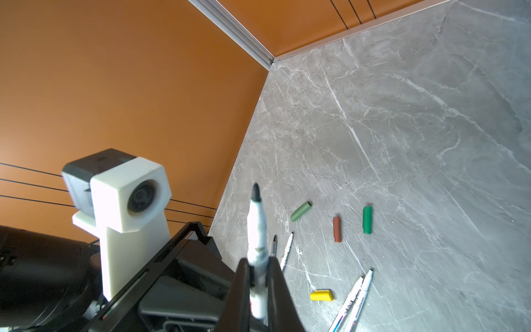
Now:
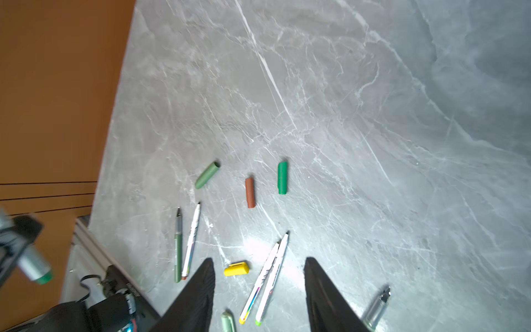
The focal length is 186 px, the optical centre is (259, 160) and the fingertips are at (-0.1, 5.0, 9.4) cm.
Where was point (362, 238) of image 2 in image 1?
[454, 288]
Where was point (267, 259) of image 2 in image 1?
[351, 290]
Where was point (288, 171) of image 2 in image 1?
[372, 215]
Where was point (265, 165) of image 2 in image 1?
[351, 208]
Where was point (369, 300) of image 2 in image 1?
out of view
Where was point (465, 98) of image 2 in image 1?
out of view
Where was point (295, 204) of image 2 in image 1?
[380, 245]
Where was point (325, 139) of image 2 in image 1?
[409, 191]
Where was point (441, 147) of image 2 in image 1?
out of view
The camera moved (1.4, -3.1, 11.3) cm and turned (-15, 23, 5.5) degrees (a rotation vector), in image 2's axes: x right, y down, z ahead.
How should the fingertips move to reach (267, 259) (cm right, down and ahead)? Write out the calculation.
Same point in image 1: (351, 290)
Lens distortion: small
Corrected for the turn = (351, 290) rotated by (15, -23, -5.5) degrees = (271, 214)
Shift in y = 214 - 259 = -45 px
Pixels from centre = 214 - 160 = 54 px
Depth = (focal length * move down - pixels from centre * move ahead) / shift = (186 * (-3.1) - 54 * 11.3) / (-45) = (-576.6 - 610.2) / (-45) = -1186.8 / (-45) = 26.4 cm
Right of the camera ~ 1.2 cm
Down from the camera ~ 13.1 cm
From the fingertips = (right, down, depth) - fingertips = (1.2, 13.1, 26.4) - (-0.1, 5.0, 9.4) = (1.3, 8.1, 17.0) cm
Between the fingers? no
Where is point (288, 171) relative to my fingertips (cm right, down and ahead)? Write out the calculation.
Same point in image 1: (372, 215)
Lens distortion: small, but non-square pixels can throw off triangulation
Depth by eye ~ 26.1 cm
Right of the camera ~ 4.0 cm
Down from the camera ~ 1.4 cm
From the fingertips = (right, down, depth) - fingertips = (4.0, 1.4, 26.1) - (-0.1, 5.0, 9.4) = (4.1, -3.6, 16.7) cm
Between the fingers? no
